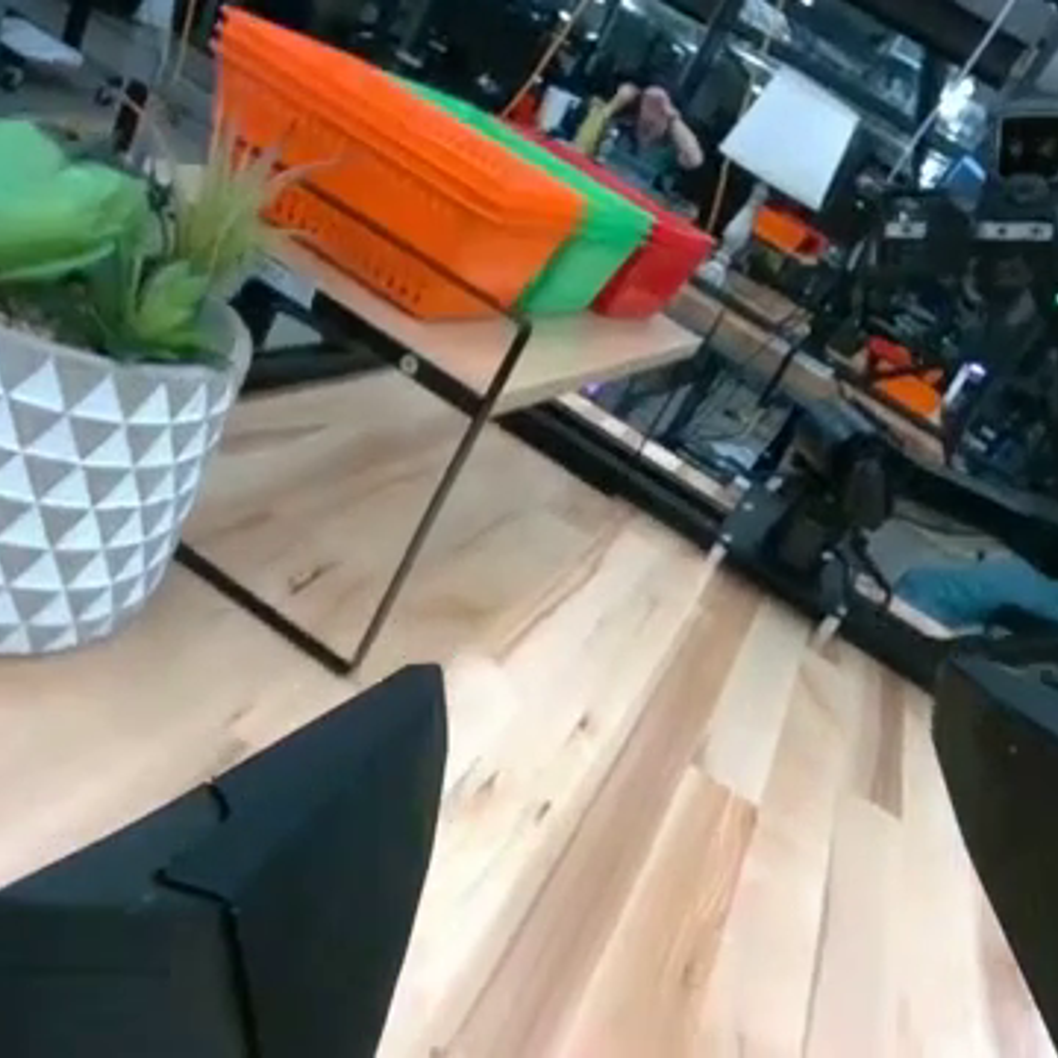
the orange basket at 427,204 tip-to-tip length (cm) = 15.9
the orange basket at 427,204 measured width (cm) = 7.6
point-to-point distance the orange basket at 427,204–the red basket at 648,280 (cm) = 28.3
